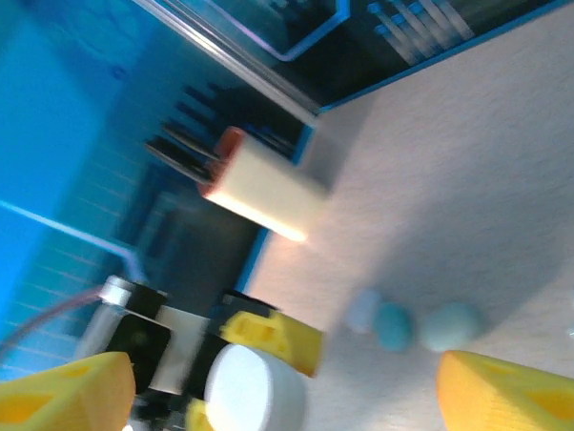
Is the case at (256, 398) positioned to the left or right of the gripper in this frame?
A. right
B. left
B.

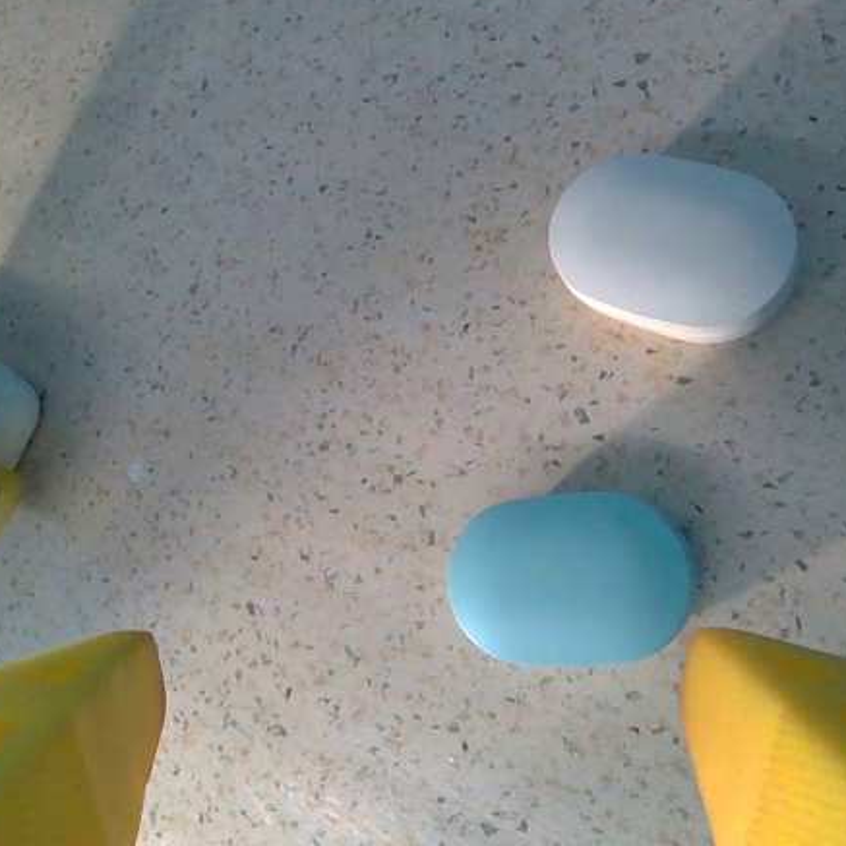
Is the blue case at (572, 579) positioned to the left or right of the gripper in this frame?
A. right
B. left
A.

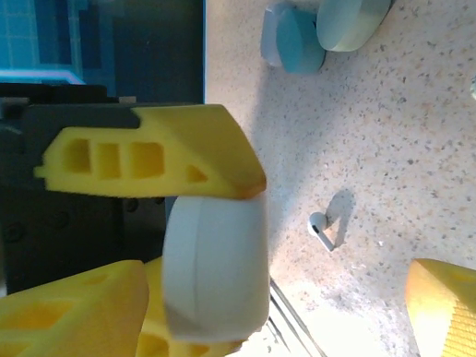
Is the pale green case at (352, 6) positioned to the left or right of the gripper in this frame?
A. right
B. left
A.

